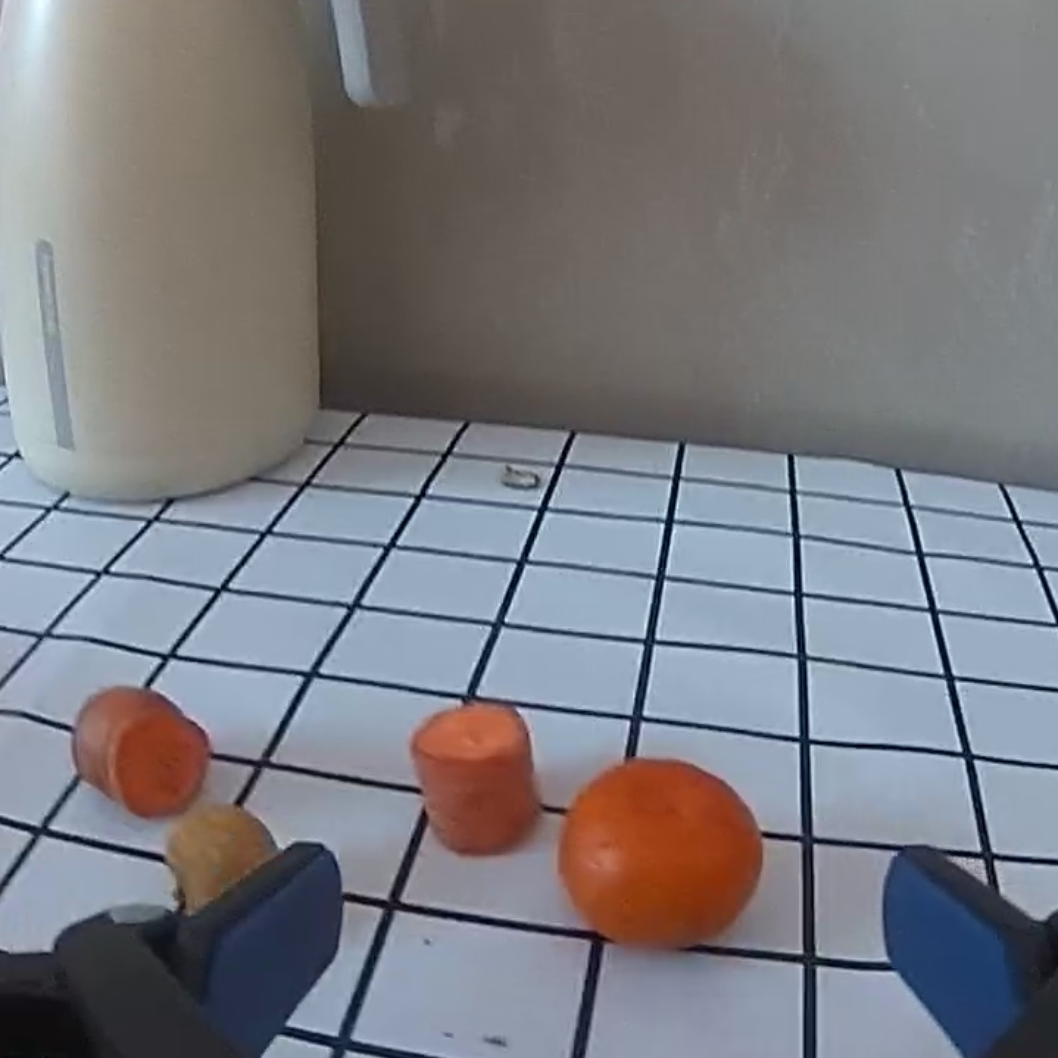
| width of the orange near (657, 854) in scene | 4.3 cm |
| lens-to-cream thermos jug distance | 32.2 cm |
